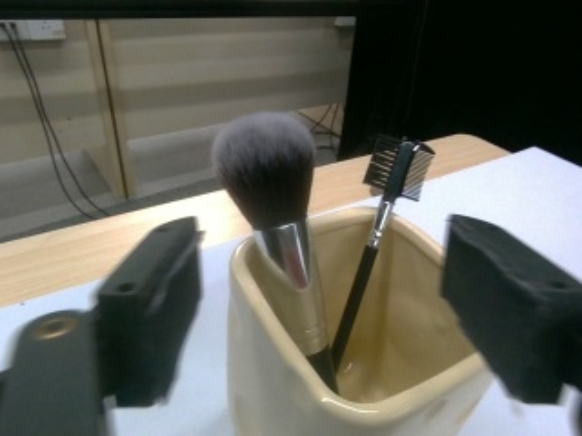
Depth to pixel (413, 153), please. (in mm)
It's about 163 mm away.
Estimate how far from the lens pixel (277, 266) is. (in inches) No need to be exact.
Maybe 5 in.
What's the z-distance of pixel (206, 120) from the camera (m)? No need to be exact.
Pixel (206, 120) sits about 1.50 m away.
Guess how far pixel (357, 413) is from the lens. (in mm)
The depth is 98 mm.
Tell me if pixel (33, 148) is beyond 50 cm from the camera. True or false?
True
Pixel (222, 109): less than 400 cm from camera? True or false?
True
